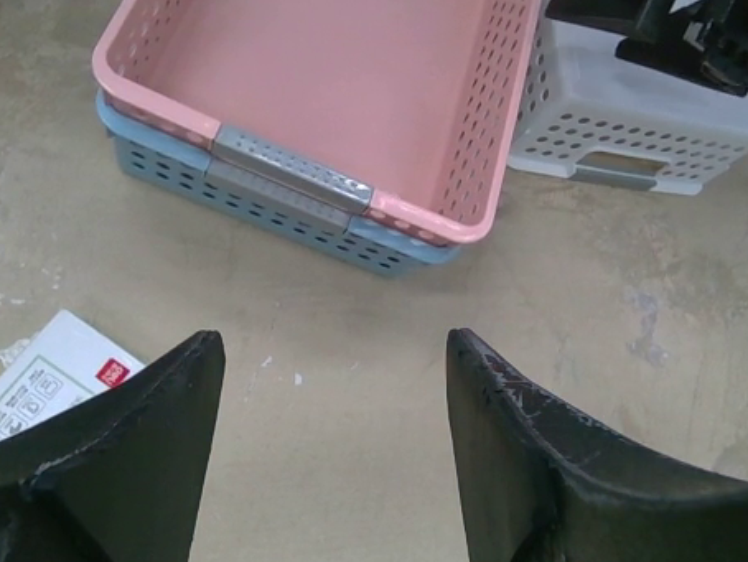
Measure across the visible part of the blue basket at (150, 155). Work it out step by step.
Real span ≈ 19.2 cm
Edge pixels: (109, 131), (422, 266)
Span in the image = √((422 - 109)² + (266 - 131)²) = 341 px
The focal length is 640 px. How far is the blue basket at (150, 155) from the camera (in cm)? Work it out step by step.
Depth = focal length × real span / span in the image = 640 × 19.2 / 341 = 36.0 cm
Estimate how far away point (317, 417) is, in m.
0.389
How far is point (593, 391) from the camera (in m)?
0.458
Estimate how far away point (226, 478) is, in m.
0.361
